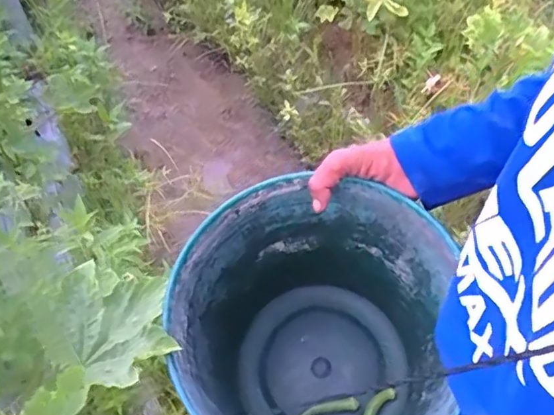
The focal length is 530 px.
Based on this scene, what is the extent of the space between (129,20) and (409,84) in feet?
4.576

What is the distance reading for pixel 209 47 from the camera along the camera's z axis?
2.014 m

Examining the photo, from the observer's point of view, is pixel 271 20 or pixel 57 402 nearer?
pixel 57 402

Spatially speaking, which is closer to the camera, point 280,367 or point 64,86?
point 280,367

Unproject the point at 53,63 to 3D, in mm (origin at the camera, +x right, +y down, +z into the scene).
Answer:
(-706, -456, 1658)

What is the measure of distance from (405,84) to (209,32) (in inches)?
31.31

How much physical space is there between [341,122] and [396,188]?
100.4cm

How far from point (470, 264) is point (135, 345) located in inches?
11.79

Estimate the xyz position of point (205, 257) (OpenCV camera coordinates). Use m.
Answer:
(-0.076, 0.054, 0.563)

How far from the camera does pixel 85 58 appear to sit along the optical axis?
1.540 metres

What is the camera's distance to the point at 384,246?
24.79 inches

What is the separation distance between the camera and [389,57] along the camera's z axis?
4.652ft

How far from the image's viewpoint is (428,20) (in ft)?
5.079

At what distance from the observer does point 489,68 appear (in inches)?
56.25

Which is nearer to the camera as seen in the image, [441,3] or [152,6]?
[441,3]

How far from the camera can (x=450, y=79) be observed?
4.294ft

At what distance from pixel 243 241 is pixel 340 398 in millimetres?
289

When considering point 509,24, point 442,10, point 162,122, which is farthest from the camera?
point 162,122

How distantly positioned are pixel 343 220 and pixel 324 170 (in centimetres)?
10.8

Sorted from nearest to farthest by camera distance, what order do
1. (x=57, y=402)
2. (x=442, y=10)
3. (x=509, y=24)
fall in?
(x=57, y=402), (x=509, y=24), (x=442, y=10)

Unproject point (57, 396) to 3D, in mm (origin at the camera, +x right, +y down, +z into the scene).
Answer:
(-190, 164, 453)

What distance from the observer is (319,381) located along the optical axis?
2.466 feet

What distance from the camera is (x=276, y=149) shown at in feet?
5.641
